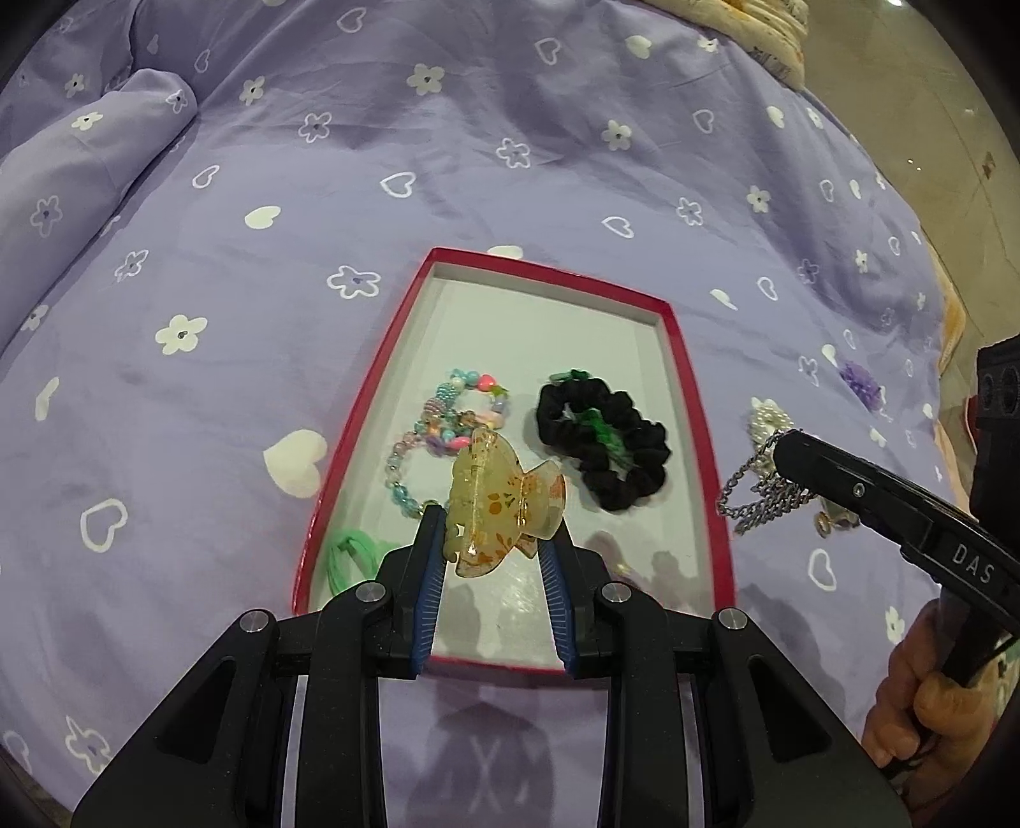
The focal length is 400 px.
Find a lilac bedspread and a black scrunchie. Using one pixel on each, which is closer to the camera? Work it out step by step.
Lilac bedspread: at (611, 139), depth ≈ 38.0 cm
Black scrunchie: at (572, 438), depth ≈ 22.4 cm
Compare the depths: 22.4 < 38.0
Closer to the camera: black scrunchie
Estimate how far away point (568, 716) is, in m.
0.144
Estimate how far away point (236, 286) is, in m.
0.251
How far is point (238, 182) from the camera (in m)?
0.306
